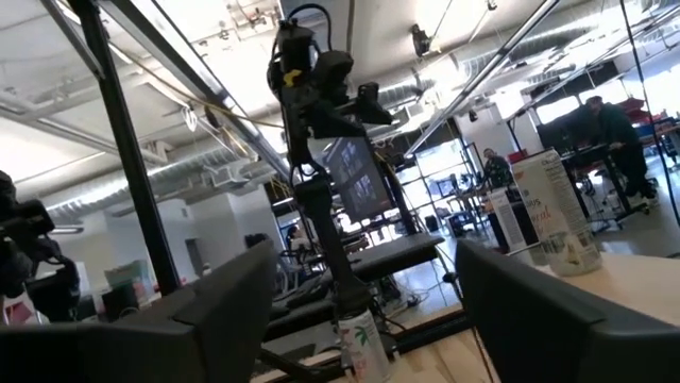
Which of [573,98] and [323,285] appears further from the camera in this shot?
[573,98]

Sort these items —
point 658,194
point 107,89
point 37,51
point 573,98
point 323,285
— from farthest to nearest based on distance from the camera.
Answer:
point 573,98
point 658,194
point 37,51
point 323,285
point 107,89

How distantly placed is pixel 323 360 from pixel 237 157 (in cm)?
421.6

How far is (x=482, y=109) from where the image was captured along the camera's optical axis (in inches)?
199.98

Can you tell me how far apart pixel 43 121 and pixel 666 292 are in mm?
4117

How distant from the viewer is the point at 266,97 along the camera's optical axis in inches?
153.38

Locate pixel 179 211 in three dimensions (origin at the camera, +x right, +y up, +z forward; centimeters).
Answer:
(-227.8, -24.5, 495.1)

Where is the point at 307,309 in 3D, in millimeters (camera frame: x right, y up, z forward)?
(-107, -409, 1231)

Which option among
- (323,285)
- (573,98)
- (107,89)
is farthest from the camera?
(573,98)

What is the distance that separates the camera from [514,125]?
4903mm

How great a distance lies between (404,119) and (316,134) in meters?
4.85

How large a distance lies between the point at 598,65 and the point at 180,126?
566.9 cm

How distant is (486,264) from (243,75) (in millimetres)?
3704

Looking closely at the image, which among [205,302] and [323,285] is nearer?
[205,302]

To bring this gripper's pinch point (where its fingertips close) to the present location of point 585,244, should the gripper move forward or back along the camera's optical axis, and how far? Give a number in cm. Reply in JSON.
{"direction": "forward", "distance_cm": 31.1}

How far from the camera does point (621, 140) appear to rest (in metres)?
3.78

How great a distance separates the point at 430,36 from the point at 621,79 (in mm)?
2940

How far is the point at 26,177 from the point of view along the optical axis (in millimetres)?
3857

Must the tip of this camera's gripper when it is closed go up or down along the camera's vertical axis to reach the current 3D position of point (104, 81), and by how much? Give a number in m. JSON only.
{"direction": "up", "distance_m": 0.269}

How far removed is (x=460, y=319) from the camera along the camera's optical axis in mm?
761

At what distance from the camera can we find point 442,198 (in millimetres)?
5072

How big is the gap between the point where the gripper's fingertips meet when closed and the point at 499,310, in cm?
4.0

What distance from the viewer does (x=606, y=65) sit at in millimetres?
4784

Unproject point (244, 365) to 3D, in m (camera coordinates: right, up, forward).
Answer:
(-0.022, -0.041, 0.082)

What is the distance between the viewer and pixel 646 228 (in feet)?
11.77

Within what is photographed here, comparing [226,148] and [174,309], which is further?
[226,148]

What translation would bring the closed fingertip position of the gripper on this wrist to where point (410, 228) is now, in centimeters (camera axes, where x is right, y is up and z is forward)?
(33.3, -14.2, 151.9)
